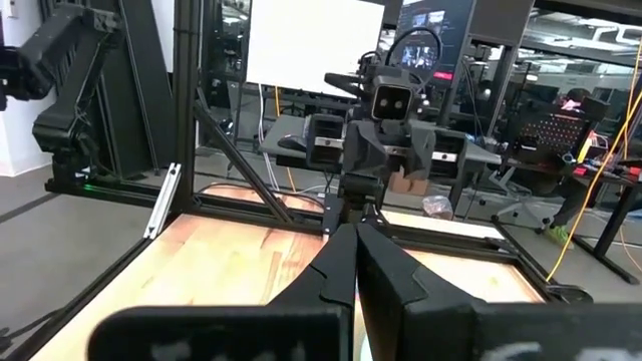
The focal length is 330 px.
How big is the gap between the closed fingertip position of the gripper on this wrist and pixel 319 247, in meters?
0.548

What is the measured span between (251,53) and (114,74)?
1.088m

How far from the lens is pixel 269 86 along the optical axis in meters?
3.081

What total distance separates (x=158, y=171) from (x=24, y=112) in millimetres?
1014

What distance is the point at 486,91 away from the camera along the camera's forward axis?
343.1 cm

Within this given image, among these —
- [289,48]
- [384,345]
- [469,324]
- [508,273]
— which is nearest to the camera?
[469,324]

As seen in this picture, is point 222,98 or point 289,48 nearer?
point 289,48

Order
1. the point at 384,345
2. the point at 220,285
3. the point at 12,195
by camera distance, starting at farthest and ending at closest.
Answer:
the point at 12,195, the point at 220,285, the point at 384,345

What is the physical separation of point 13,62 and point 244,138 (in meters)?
2.912

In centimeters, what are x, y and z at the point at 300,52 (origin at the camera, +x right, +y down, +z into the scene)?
(-24.0, -112.7, 286.8)

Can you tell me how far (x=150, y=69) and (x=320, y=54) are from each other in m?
1.493

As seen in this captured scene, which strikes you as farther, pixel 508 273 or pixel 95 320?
pixel 508 273

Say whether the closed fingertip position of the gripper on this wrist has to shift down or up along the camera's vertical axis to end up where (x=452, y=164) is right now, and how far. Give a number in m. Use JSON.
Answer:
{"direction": "up", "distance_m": 0.038}

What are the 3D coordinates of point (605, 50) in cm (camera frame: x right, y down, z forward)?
(286.5, -133.7, 332.7)

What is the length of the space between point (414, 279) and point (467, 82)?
3.758 m

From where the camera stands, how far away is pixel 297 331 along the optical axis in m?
0.034

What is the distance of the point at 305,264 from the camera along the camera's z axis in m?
0.582

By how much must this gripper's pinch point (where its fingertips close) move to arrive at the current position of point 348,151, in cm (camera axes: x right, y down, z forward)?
(1.5, -5.3, 29.4)

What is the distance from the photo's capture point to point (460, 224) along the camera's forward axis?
0.836m

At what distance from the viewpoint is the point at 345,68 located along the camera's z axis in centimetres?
290.4

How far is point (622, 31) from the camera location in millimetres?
3261

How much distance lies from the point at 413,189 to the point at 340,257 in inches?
129.77

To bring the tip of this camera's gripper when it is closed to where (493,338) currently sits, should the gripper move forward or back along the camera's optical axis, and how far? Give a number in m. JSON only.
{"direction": "back", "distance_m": 0.074}

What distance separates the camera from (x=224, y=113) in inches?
141.82

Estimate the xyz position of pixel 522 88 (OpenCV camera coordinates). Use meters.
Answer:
(2.007, -0.944, 3.333)

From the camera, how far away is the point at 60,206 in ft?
6.698

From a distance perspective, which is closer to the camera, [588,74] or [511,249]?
[511,249]
